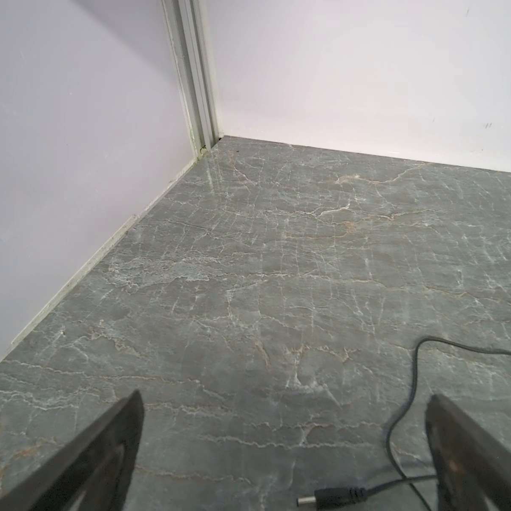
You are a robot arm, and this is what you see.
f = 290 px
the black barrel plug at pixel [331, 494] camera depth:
15.1 centimetres
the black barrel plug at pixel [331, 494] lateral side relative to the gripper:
right
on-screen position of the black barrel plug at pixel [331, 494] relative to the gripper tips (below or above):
below
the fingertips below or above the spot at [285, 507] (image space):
above
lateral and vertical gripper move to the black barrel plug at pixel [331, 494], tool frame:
right: 3.0 centimetres, down: 8.6 centimetres
